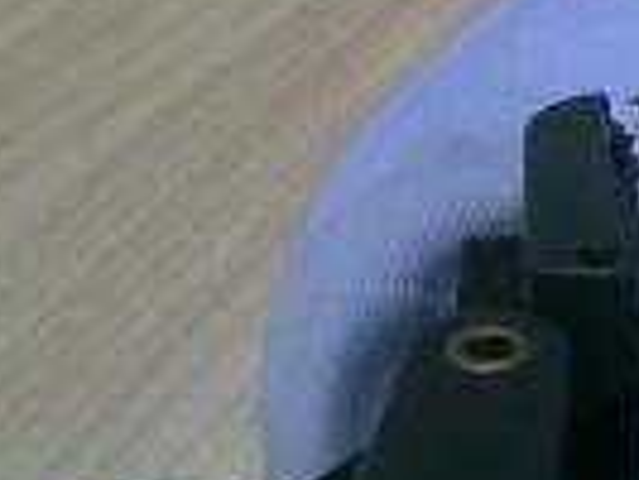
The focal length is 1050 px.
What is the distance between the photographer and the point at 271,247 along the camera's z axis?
12.8 centimetres

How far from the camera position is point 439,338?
72 millimetres

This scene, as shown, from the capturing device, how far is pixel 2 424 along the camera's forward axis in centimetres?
12.5

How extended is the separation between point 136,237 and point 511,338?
0.226 ft

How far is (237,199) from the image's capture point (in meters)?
0.131

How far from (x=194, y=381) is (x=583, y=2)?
0.064 meters

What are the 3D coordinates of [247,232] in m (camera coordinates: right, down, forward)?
(-0.008, -0.001, 0.129)

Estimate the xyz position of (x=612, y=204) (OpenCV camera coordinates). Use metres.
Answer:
(0.023, -0.003, 0.081)

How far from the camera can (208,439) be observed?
121 mm

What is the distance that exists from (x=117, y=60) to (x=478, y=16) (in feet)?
0.154

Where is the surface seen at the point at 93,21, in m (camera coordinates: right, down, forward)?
(-0.029, -0.029, 0.142)

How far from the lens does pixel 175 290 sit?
12.8 centimetres

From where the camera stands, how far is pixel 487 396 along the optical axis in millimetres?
66

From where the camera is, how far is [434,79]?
0.432 ft

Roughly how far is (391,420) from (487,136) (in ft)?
0.176

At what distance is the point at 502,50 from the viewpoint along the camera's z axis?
0.128 m
